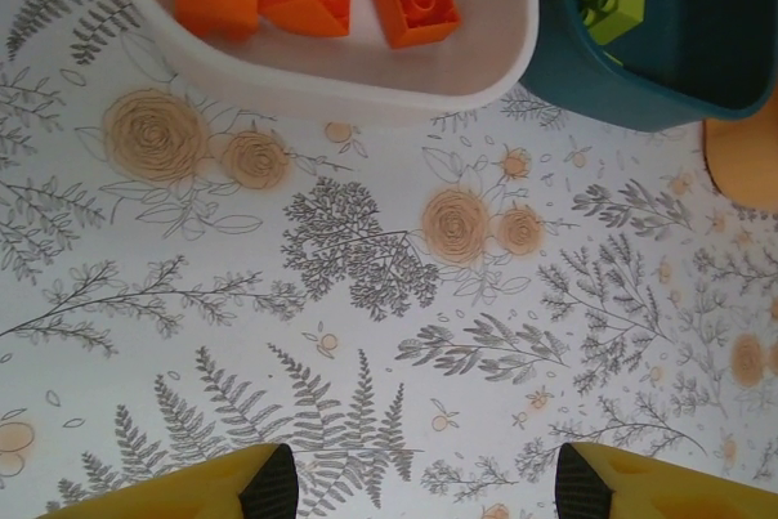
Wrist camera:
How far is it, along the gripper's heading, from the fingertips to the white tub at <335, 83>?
12.0 centimetres
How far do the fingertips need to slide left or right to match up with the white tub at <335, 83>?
left by 3.1 centimetres
